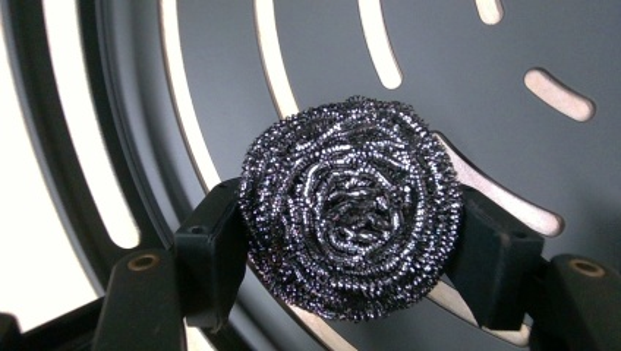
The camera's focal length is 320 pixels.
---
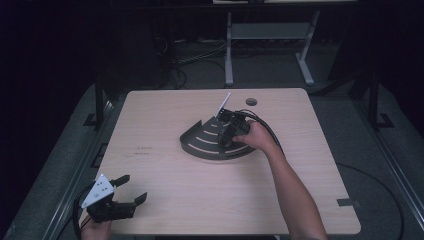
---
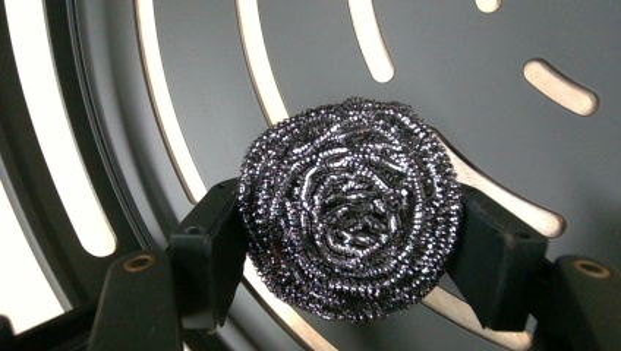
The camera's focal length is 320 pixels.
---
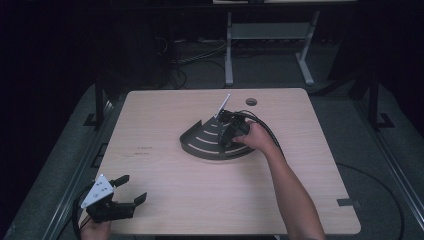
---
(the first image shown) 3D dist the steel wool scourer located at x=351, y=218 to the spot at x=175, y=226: 94 millimetres
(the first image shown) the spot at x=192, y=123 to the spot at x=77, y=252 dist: 79 millimetres
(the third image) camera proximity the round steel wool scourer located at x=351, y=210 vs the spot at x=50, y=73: the round steel wool scourer located at x=351, y=210
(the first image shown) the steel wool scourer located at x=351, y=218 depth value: 63 millimetres
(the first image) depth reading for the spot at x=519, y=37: 112 millimetres
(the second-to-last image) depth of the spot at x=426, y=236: 63 millimetres
